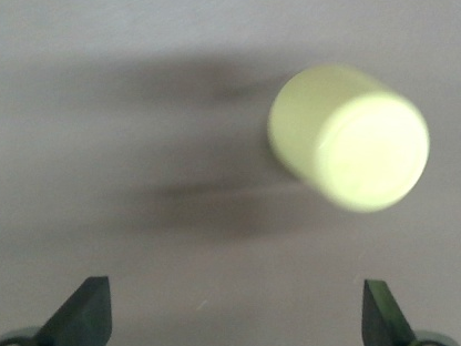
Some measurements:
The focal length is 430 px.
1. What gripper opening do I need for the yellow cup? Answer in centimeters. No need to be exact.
6 centimeters.
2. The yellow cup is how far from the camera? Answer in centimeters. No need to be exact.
20 centimeters.
